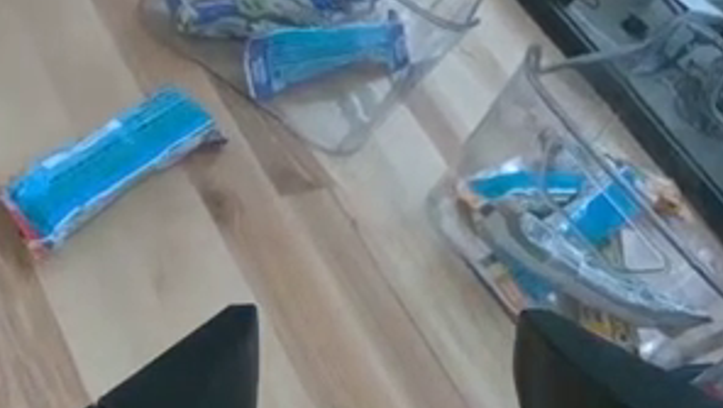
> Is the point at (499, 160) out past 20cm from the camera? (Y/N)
Y
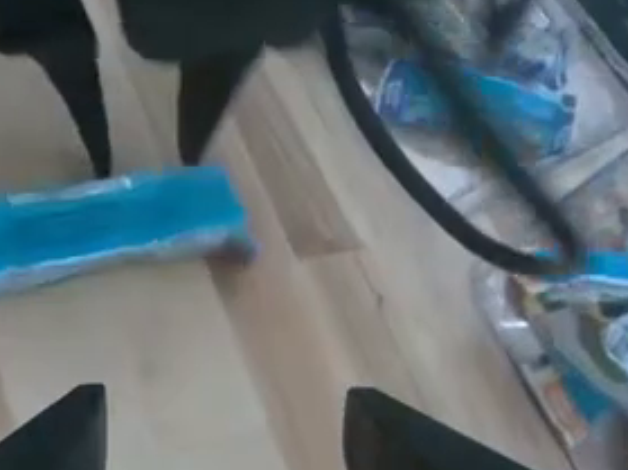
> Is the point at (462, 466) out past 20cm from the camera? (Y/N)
N
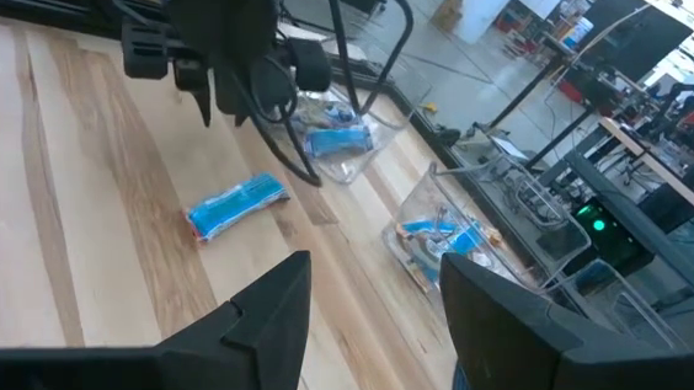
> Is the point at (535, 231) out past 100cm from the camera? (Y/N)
N
